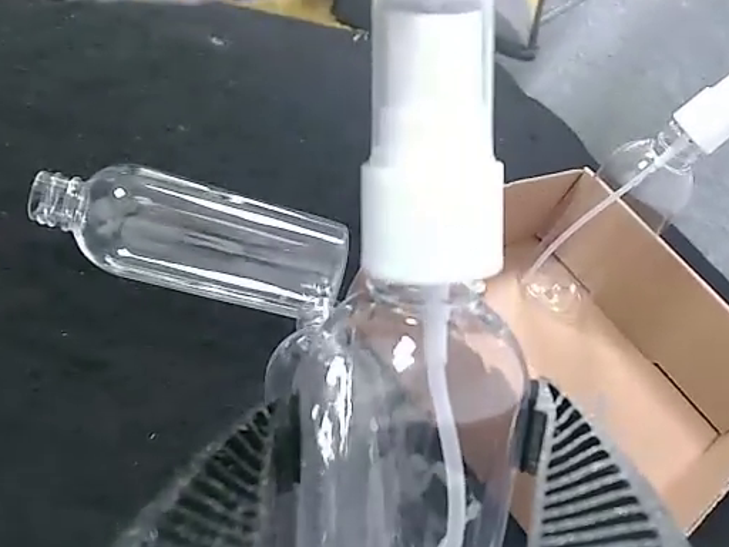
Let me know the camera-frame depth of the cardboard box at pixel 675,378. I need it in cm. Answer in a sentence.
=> The depth of the cardboard box at pixel 675,378 is 34.5 cm.
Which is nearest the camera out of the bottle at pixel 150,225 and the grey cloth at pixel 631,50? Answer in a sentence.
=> Looking at the bottle at pixel 150,225 and the grey cloth at pixel 631,50, the camera sits closer to the bottle.
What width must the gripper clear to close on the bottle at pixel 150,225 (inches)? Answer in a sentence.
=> From the image, the width of the bottle at pixel 150,225 is estimated at 1.6 in.
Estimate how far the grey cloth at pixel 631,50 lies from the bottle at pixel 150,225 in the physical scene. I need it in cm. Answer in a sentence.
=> distance from the bottle at pixel 150,225 to the grey cloth at pixel 631,50 is roughly 41.0 cm
